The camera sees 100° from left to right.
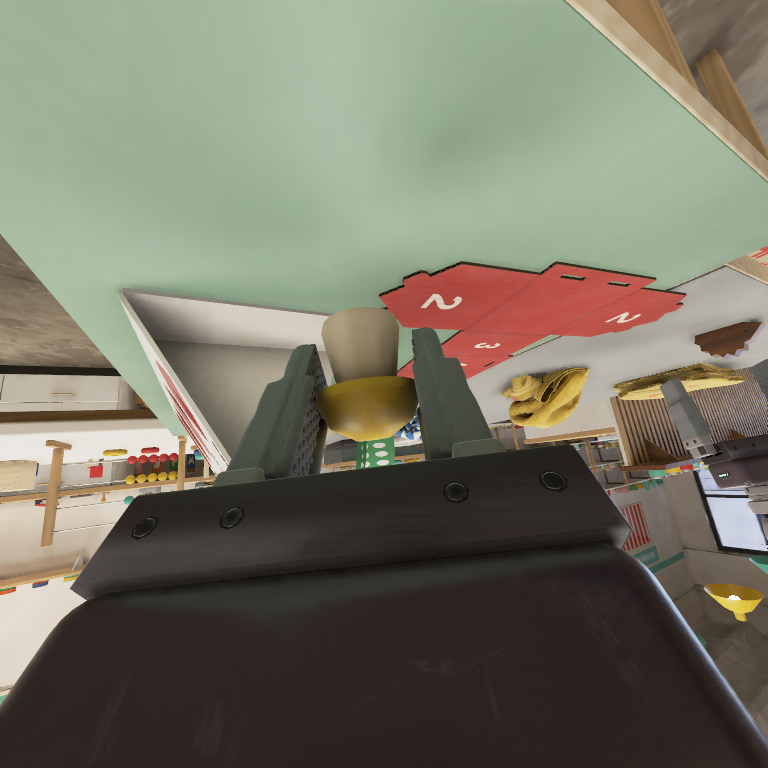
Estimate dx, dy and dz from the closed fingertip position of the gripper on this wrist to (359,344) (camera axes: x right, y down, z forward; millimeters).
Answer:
(-2, -5, -29)

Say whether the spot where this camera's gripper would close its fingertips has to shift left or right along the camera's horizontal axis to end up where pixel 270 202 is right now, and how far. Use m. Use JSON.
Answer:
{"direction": "left", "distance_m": 0.050}

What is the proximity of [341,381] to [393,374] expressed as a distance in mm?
21

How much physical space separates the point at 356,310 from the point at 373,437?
0.049m

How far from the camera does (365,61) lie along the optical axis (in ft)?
0.361

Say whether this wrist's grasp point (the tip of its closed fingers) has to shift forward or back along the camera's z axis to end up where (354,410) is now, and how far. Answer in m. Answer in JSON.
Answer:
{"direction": "back", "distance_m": 0.038}

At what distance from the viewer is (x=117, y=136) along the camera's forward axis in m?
0.124

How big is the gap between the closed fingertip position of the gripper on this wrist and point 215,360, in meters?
0.217

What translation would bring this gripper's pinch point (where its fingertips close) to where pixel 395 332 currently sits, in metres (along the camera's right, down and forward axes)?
(0.012, -0.011, -0.020)

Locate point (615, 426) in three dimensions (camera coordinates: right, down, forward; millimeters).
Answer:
(1416, 260, 1975)

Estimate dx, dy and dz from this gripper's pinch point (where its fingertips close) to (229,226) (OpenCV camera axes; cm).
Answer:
(-7.6, -7.5, 2.1)

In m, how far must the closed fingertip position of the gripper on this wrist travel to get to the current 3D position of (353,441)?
1.391

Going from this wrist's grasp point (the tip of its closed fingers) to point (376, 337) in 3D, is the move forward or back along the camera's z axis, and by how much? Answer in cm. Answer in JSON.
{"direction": "back", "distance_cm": 2.8}

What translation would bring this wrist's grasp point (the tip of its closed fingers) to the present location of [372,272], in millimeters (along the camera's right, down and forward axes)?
(-1, -69, 77)

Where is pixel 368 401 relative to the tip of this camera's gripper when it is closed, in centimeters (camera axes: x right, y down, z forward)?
(0.2, 1.6, -3.9)

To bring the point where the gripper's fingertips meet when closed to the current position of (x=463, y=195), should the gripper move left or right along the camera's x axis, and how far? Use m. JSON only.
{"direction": "right", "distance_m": 0.050}

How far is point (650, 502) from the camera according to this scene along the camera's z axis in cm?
616.1

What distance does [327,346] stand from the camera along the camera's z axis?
132 millimetres

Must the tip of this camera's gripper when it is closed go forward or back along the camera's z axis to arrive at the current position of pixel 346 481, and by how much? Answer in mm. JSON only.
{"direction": "back", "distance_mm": 87}

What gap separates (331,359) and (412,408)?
1.50 inches
